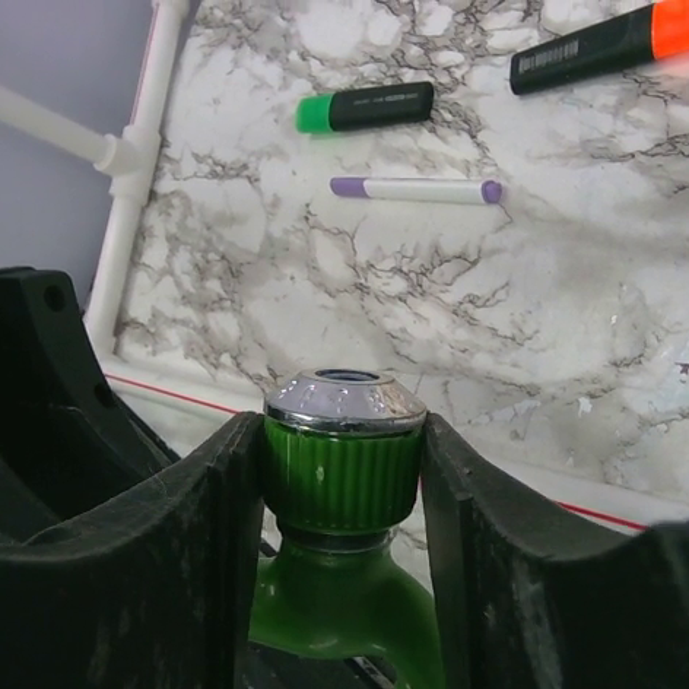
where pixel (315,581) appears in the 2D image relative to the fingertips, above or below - Below
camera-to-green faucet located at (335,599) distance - 12.9 centimeters
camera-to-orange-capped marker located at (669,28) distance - 26.2 centimeters
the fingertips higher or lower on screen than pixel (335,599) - Higher
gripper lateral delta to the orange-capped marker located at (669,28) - Right 14.8 centimeters
